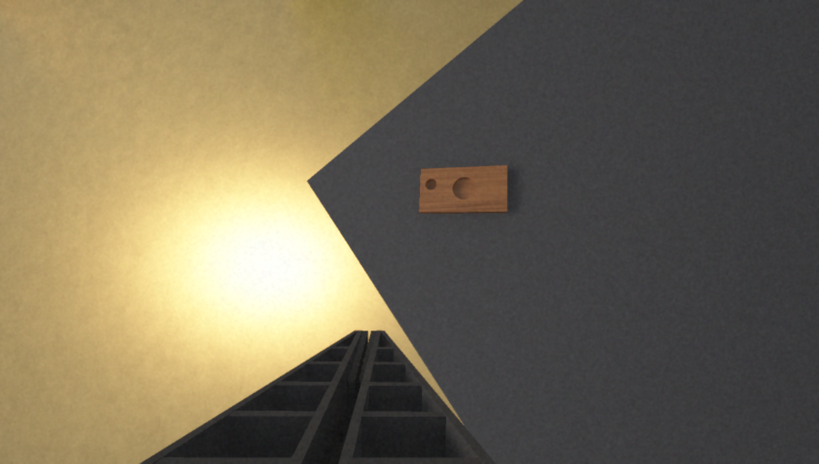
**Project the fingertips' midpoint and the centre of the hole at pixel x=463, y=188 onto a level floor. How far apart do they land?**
14.1 cm

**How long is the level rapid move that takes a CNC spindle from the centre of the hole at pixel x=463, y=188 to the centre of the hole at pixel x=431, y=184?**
4.1 cm

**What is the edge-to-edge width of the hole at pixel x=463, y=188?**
2.8 cm

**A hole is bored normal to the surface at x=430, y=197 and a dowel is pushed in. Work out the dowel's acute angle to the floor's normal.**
0 deg

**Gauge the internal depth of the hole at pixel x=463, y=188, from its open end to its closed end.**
0.7 cm

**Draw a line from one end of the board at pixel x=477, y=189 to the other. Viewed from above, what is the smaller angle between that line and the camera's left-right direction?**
3 deg

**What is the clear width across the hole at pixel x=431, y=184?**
1.4 cm

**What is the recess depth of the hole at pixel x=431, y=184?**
0.7 cm

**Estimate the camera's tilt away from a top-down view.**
18 deg

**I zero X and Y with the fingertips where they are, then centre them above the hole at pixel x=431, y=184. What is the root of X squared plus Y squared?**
15.5 cm

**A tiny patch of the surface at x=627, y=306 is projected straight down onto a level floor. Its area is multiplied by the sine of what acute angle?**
90 deg

